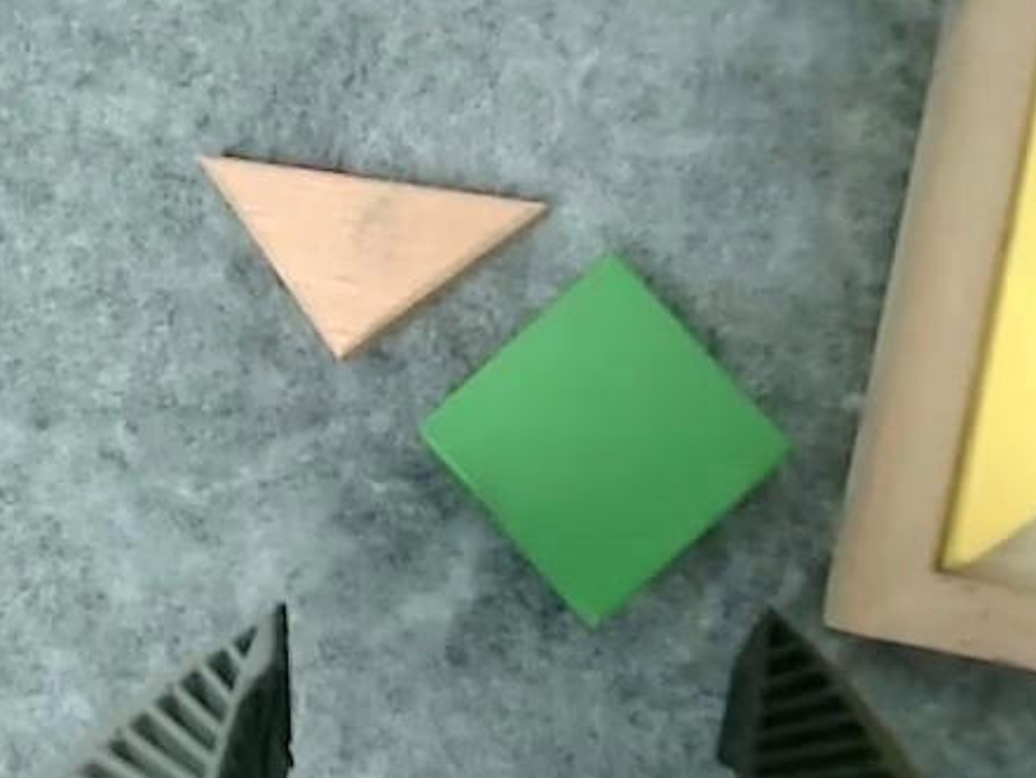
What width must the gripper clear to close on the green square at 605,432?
0.035m
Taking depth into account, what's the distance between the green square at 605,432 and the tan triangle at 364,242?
0.043m
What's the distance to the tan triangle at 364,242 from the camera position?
0.148m
